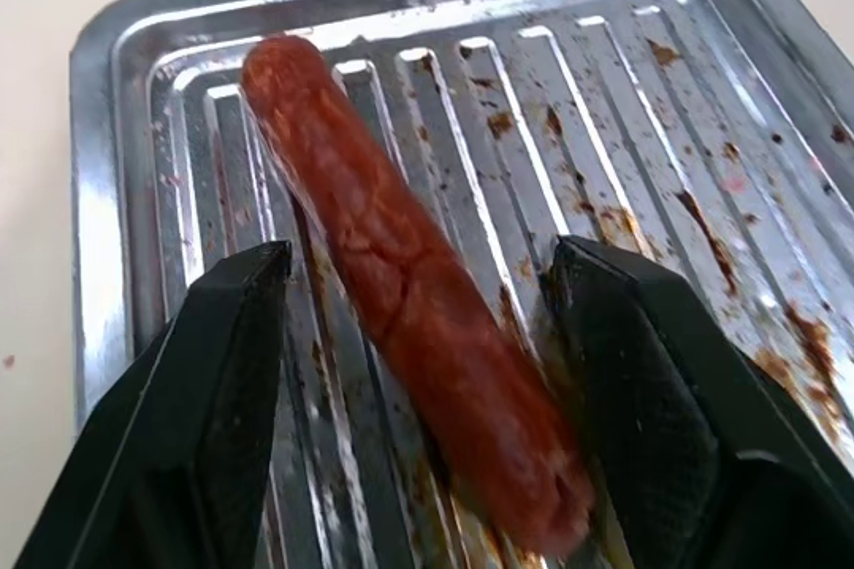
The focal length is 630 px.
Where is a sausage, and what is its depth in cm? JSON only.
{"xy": [501, 430], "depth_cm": 8.0}
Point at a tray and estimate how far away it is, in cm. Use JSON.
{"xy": [623, 84], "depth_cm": 13.0}
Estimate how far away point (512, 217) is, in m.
0.11
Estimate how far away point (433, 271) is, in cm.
8.9
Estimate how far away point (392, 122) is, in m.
0.12
